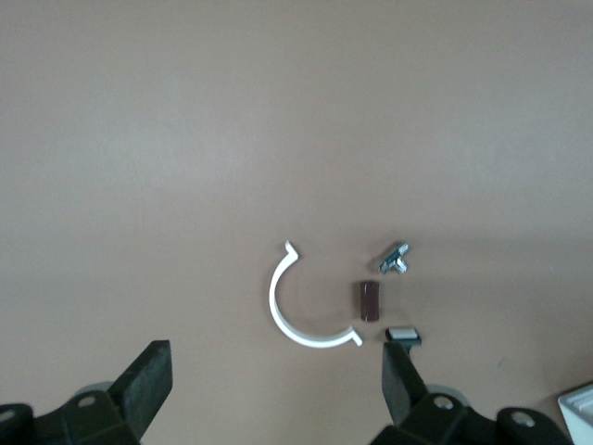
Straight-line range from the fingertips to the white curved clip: 44 centimeters.
